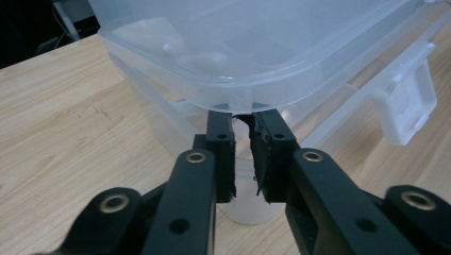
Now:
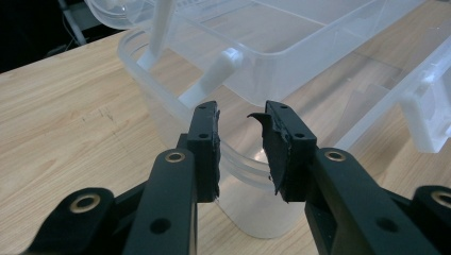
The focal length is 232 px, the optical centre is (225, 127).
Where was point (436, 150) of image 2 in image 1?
[404, 143]
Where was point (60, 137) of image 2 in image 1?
[57, 134]
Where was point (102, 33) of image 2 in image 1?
[94, 25]
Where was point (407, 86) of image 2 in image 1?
[378, 85]
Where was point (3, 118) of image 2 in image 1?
[1, 116]
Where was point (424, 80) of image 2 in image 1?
[393, 79]
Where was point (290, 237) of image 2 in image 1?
[274, 223]
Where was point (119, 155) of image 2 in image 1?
[115, 150]
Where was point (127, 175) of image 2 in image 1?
[122, 169]
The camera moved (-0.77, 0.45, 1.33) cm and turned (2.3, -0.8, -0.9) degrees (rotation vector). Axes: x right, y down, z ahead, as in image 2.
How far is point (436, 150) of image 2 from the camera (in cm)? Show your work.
Match in image 1: (404, 143)
Lens distortion: small
With the camera's turn undone = (404, 143) rotated by (-2.3, 0.8, 0.9) degrees = (410, 155)
Parallax in x = 410 - 436 = -26 px
Pixels from centre = 410 - 225 = 185 px
Depth = (focal length * move right - pixels from centre * move ahead) / parallax = (232 * (-0.77) - 185 * 1.33) / (-26) = (-178.64 - 246.05) / (-26) = -424.69 / (-26) = 16.3 cm
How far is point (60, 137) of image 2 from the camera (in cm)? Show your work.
Match in image 1: (57, 134)
Lens distortion: small
With the camera's turn undone = (57, 134) rotated by (-2.3, 0.8, 0.9) degrees = (61, 141)
Parallax in y = 141 - 137 = 4 px, too small to triangulate
Depth by eye: about 26.2 cm
